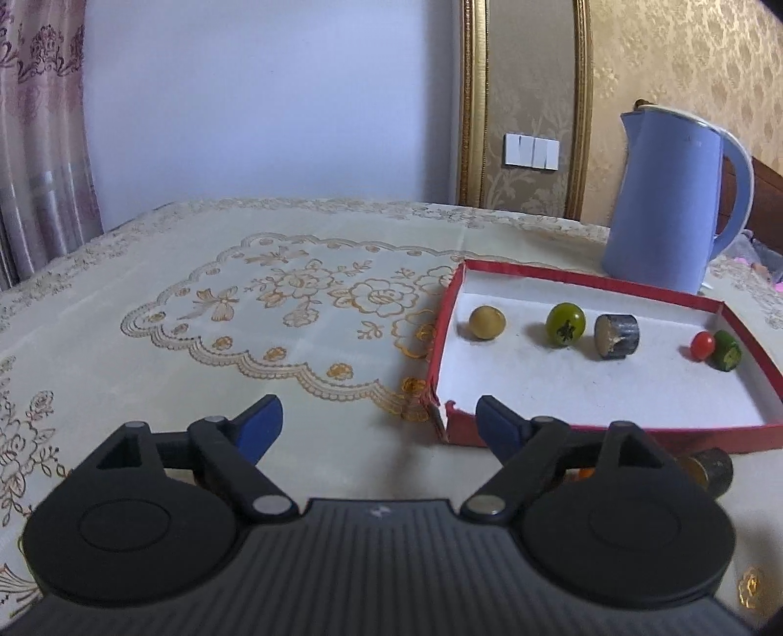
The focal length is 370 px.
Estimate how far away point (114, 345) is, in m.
0.27
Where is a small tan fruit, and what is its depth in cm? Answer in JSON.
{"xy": [487, 322], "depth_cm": 26.6}
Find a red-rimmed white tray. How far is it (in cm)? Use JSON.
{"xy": [443, 343], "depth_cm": 23.2}
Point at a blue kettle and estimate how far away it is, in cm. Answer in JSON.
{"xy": [671, 196], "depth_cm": 30.0}
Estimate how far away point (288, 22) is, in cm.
77.6
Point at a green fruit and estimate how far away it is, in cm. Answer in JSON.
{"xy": [565, 324], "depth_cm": 25.2}
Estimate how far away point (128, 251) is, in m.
0.48
